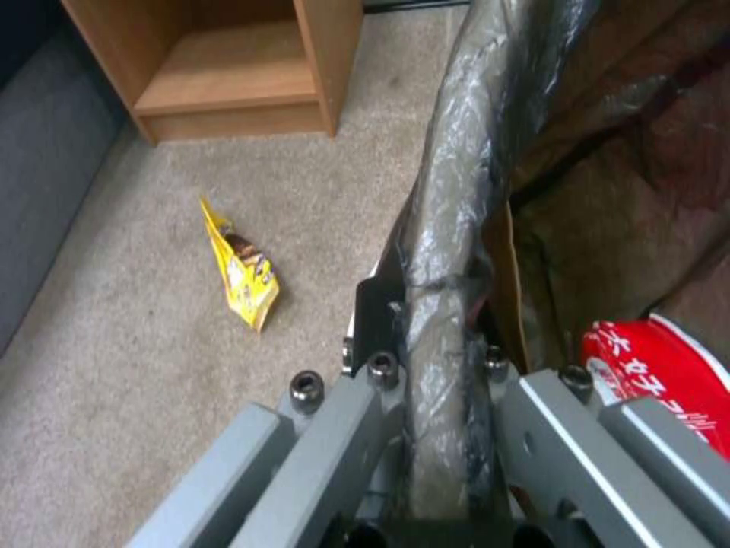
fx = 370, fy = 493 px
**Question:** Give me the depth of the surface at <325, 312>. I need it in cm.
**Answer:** 51.3 centimetres

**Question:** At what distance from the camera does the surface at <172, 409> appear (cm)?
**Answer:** 48.9 centimetres

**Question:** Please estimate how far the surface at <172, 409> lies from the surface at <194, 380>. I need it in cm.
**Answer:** 3.6 centimetres

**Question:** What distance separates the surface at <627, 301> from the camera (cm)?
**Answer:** 27.3 centimetres

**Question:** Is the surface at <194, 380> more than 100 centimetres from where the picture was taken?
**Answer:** nope

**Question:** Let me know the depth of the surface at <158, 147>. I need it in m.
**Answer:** 0.754 metres

